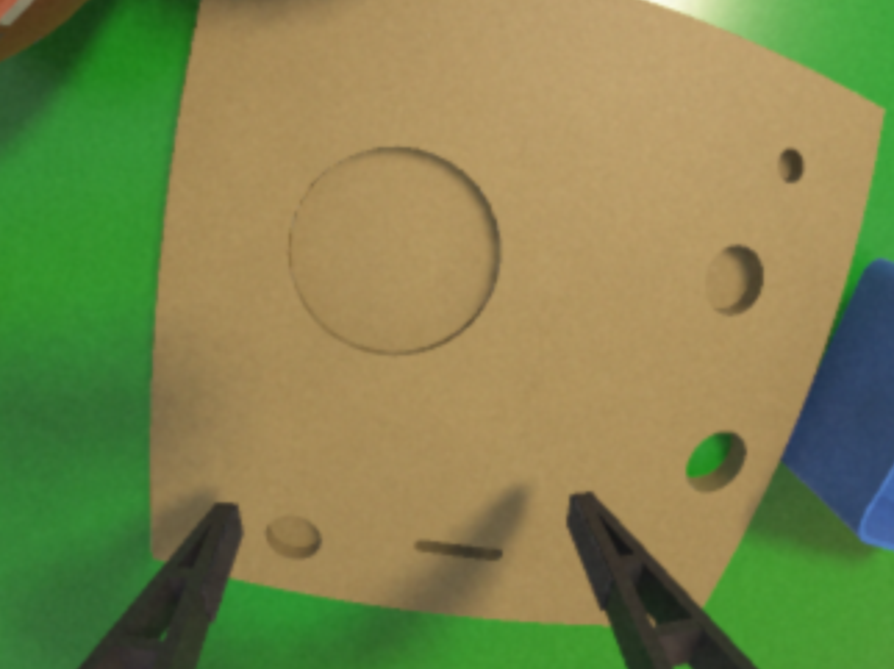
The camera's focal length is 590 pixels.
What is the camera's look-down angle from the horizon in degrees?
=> 71
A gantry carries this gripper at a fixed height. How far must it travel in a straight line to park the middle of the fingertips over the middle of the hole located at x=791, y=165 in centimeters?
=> 14.0
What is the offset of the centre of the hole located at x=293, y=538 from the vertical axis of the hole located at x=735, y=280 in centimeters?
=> 14.9
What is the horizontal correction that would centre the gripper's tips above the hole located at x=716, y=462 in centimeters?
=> 9.7
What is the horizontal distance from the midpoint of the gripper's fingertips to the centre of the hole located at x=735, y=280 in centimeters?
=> 10.7
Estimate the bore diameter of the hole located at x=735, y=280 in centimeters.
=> 2.0
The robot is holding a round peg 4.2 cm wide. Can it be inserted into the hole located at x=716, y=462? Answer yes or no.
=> No.
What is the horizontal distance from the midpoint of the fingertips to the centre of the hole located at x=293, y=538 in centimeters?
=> 4.2
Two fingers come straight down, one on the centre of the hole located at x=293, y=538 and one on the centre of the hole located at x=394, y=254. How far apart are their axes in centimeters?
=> 9.1
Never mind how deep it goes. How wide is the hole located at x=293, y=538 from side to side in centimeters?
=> 1.7
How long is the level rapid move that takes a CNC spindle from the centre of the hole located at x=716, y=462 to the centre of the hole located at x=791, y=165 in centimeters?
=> 9.2
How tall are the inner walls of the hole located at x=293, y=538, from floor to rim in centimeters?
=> 0.6
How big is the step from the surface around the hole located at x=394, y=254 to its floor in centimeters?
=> 0.4
